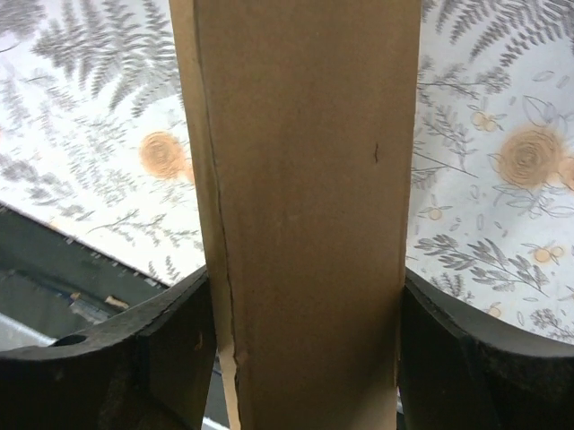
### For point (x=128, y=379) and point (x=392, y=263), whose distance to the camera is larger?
Of point (x=128, y=379) and point (x=392, y=263), the one with the larger depth is point (x=392, y=263).

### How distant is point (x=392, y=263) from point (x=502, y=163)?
A straight line from point (x=502, y=163) to point (x=392, y=263) would be 22.1 cm long.

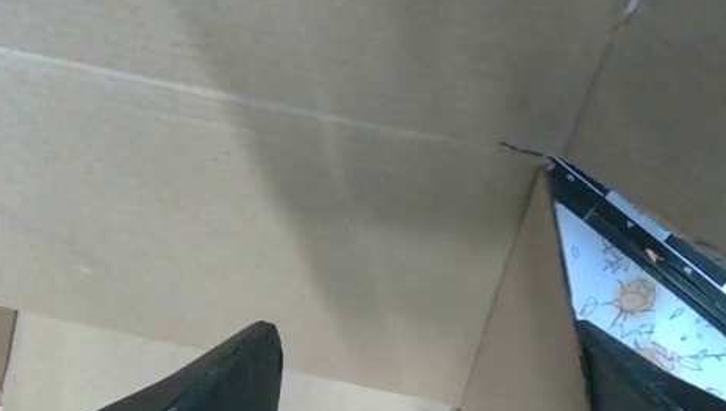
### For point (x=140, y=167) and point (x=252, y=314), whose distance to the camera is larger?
Of point (x=140, y=167) and point (x=252, y=314), the one with the larger depth is point (x=252, y=314).

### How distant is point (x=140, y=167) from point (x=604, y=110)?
A straight line from point (x=604, y=110) to point (x=140, y=167) would be 11.7 cm long.

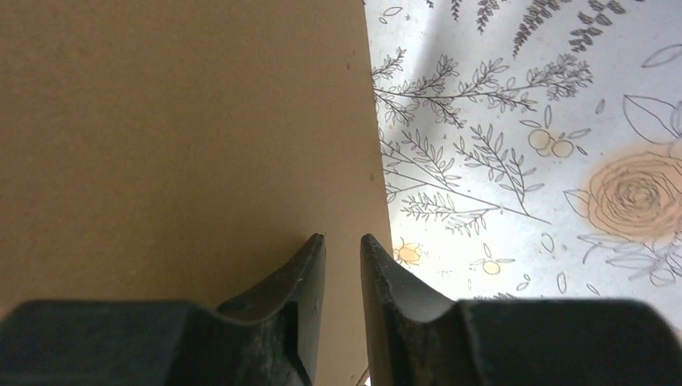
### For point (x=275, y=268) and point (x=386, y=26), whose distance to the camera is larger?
Of point (x=275, y=268) and point (x=386, y=26), the one with the larger depth is point (x=386, y=26).

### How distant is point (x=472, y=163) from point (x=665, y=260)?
A straight line from point (x=665, y=260) to point (x=472, y=163) would be 9.4 cm long.

